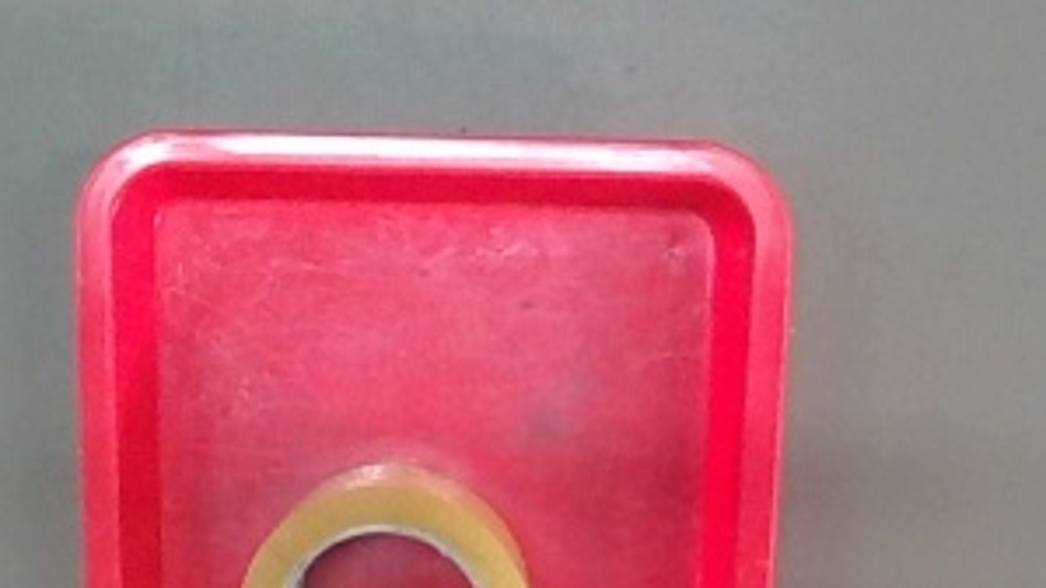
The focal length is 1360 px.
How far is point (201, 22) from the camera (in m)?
0.516
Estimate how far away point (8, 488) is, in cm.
54.9
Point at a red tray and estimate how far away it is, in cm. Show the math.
Location: (516, 341)
Edge pixels: (85, 549), (771, 563)
Size in pixels = √((771 − 85)² + (563 − 549)²) = 686 px
Physical size ≈ 26.6 cm
Depth = focal length × physical size ÷ size in pixels = 1360 × 26.6 ÷ 686 = 52.7 cm
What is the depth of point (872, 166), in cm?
52.6
